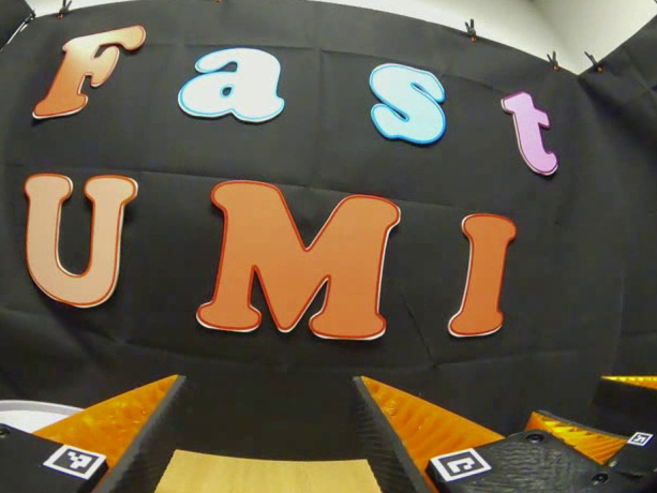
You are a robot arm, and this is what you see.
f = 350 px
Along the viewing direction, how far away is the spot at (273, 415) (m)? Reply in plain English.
In this image, the depth of the spot at (273, 415) is roughly 0.602 m.
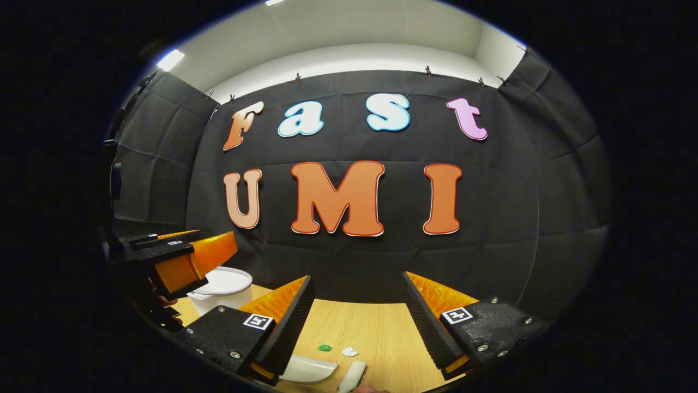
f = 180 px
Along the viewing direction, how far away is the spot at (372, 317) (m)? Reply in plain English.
In this image, the depth of the spot at (372, 317) is roughly 0.505 m.
